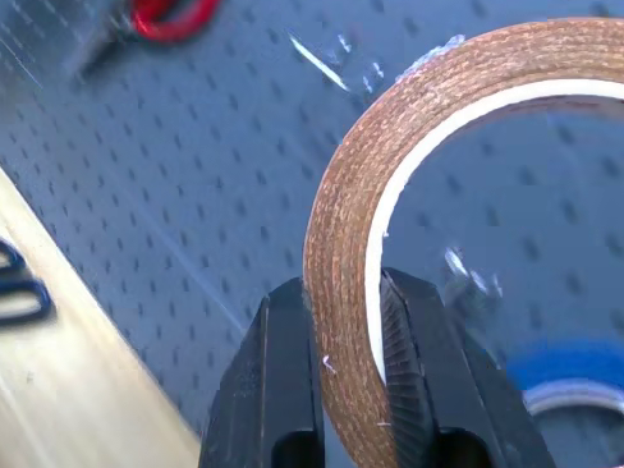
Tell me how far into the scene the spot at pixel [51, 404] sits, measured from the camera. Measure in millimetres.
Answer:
Approx. 320 millimetres
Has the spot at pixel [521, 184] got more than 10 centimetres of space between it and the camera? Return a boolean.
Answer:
True
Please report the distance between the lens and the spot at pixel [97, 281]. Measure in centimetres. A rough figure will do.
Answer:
Approx. 39 centimetres
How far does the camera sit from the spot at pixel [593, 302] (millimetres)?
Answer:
Approx. 222 millimetres
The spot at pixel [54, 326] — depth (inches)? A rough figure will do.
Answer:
Approx. 14 inches
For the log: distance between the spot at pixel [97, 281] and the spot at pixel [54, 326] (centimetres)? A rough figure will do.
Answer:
Approx. 5 centimetres
